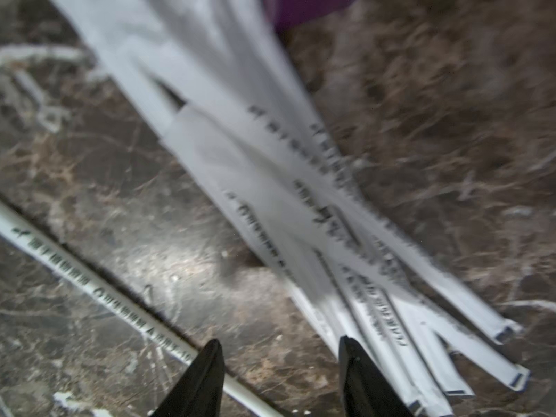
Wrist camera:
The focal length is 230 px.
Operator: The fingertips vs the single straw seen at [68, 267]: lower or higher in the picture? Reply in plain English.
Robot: In the picture, the fingertips appear lower than the single straw seen at [68, 267].
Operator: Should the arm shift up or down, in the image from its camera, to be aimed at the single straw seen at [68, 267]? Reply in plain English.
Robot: Up.
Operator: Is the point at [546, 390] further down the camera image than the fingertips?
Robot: Yes.
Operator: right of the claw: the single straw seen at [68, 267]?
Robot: No
